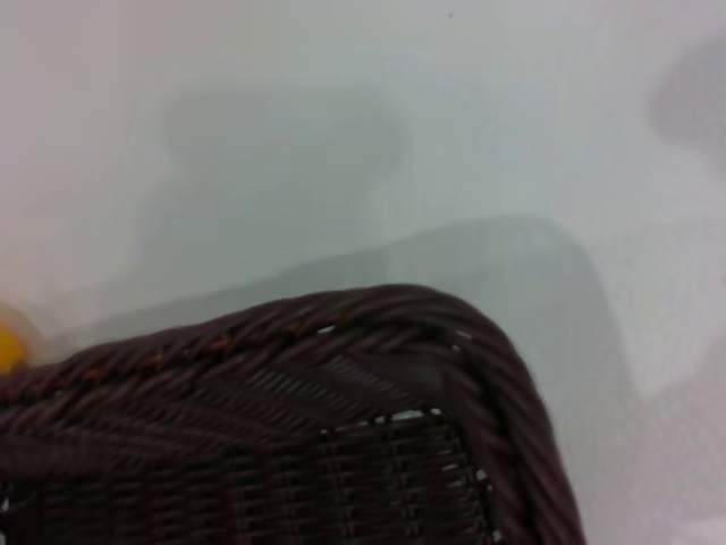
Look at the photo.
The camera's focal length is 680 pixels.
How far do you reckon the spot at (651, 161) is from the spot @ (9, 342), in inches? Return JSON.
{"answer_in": 11.8}
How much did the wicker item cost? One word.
Unknown
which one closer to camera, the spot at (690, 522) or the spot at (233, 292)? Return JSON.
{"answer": "spot at (690, 522)"}
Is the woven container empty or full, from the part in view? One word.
Empty
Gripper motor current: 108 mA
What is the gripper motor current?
The gripper motor current is 108 mA.
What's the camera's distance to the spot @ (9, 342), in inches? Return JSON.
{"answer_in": 13.0}
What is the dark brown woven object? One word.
Basket
